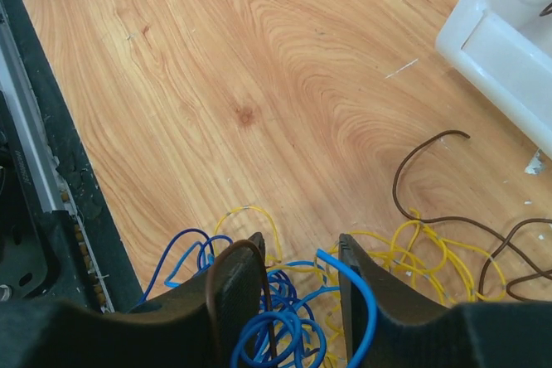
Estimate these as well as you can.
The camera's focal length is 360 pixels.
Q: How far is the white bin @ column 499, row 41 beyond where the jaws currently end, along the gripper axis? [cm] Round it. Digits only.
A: 8
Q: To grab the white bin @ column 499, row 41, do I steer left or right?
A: right
